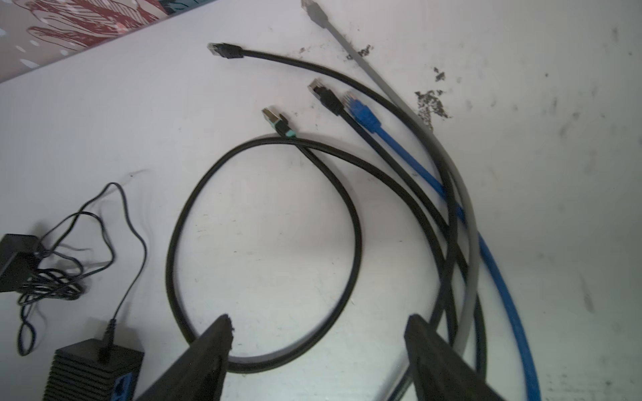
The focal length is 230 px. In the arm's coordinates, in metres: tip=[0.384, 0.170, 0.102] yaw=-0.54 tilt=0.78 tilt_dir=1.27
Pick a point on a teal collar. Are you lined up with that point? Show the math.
Teal collar: pixel (291, 134)
Going straight down, the gripper lands at: (343, 298)
Gap right in the picture ~ -0.044 m
Gap up in the picture ~ 0.135 m
Picture right, in the arm's axes = (cos(yaw), sin(yaw)) = (cos(-0.54), sin(-0.54)) = (0.858, -0.514)
Picture up, in the arm's axes = (-sin(yaw), cos(yaw)) = (0.514, 0.858)
Move = gap right * picture right + gap up * picture up = -0.044 * (0.858, -0.514) + 0.135 * (0.514, 0.858) = (0.032, 0.138) m
Target = tip + move = (0.384, 0.170) + (0.032, 0.138) = (0.416, 0.308) m
Length of the move = sqrt(0.032**2 + 0.138**2) = 0.142 m
Lined up (within 0.02 m)? 0.142 >= 0.02, so no
